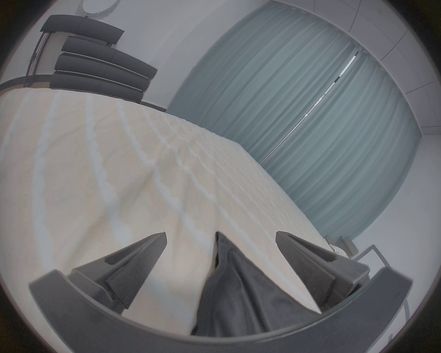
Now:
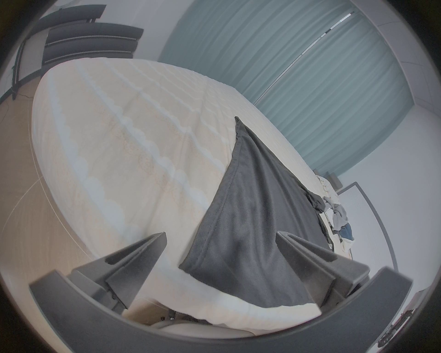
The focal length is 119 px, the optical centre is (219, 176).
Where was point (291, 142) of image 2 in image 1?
[301, 208]
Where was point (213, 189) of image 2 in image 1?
out of view
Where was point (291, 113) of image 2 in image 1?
[303, 175]
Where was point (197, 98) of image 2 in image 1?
[109, 193]
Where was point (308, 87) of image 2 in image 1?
[321, 143]
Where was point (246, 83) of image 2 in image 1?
[254, 139]
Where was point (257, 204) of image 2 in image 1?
out of view
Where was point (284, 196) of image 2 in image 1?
out of view
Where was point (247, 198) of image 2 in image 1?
out of view
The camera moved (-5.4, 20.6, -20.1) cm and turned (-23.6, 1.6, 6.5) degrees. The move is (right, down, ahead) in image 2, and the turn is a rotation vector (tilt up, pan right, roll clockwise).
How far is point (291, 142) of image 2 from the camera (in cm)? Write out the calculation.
In image 1: (301, 208)
Lens distortion: too large to triangulate
Depth by eye: about 144.0 cm
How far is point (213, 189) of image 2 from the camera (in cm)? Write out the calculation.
In image 1: out of view, so can't triangulate
Depth by eye: about 15.5 cm
